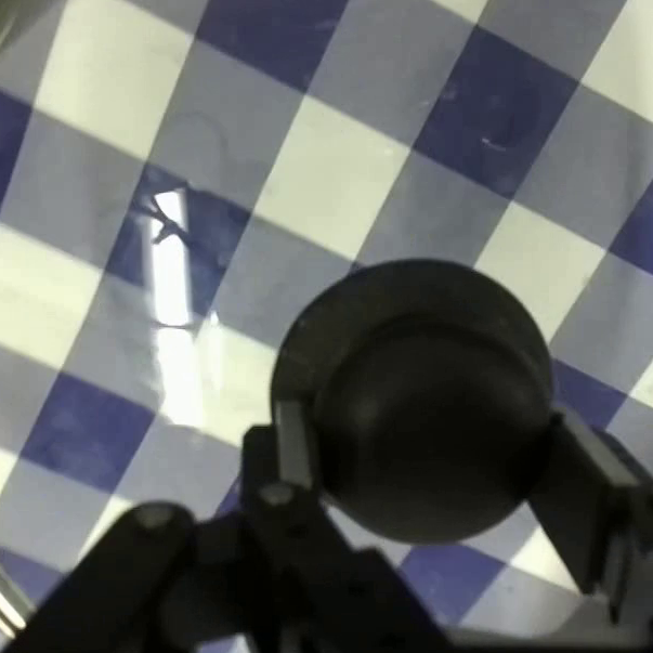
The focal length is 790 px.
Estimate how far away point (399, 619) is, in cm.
9.1
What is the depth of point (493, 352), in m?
0.148
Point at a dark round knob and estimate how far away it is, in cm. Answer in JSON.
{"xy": [435, 440], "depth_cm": 14.7}
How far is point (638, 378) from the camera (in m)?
0.309
